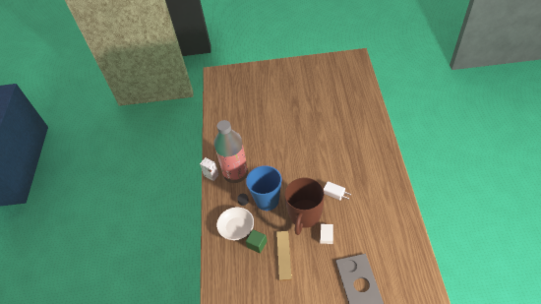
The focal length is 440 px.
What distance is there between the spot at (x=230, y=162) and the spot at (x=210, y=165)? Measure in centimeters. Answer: 7 centimetres
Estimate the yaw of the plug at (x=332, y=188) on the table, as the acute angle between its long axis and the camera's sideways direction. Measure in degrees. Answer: 29°
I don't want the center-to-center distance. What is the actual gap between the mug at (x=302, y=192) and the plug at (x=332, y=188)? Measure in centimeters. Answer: 3 centimetres
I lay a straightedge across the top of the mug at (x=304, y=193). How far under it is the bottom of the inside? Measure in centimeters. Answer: 8 centimetres
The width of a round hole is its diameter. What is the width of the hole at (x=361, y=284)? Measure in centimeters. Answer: 3 centimetres
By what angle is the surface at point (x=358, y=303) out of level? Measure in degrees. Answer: 0°
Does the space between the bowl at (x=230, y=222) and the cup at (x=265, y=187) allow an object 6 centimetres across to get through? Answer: no
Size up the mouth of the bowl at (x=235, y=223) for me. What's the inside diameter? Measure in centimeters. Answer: 8 centimetres
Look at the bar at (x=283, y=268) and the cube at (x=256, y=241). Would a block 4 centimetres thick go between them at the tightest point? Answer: no
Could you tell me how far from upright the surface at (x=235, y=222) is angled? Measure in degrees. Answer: 89°
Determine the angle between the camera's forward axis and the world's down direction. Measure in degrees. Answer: 39°
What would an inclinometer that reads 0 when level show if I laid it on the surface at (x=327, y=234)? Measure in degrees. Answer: 1°
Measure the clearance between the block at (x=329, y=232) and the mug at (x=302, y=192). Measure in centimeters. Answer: 1 centimetre
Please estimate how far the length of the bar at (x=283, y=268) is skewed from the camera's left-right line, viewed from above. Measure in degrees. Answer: 88°
